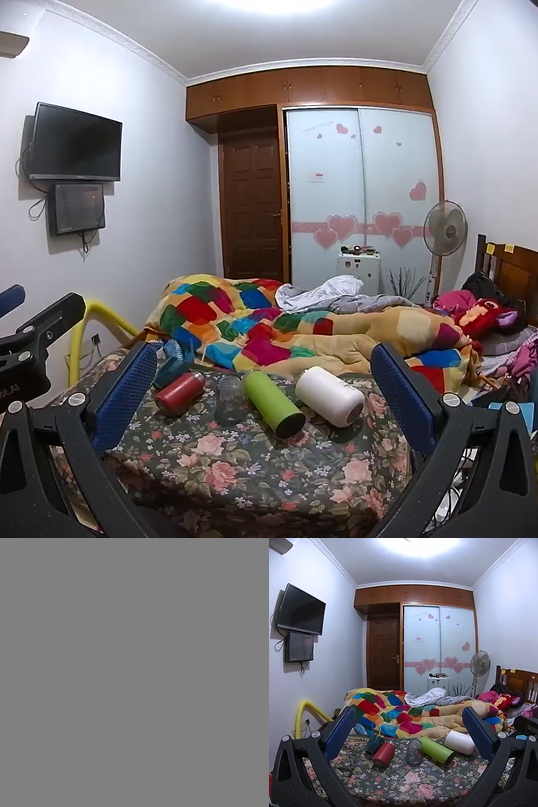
Estimate the distance from the camera to the wardrobe located at (439, 645). (in centimetres) Answer in JSON. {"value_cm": 235.4}
I'm trying to tell which is farther from the camera, the patchwork quilt located at (408, 716) or the red flask located at (383, 753). Answer in JSON. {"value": "patchwork quilt"}
Okay, the fan located at (480, 663) versus the white cup located at (459, 742): which one's closer to the camera? Answer in JSON. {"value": "white cup"}
I'm wondering how far the green flask located at (436, 750) is from the white cup located at (459, 742). (in centimetres) Answer in JSON. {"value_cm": 10.3}
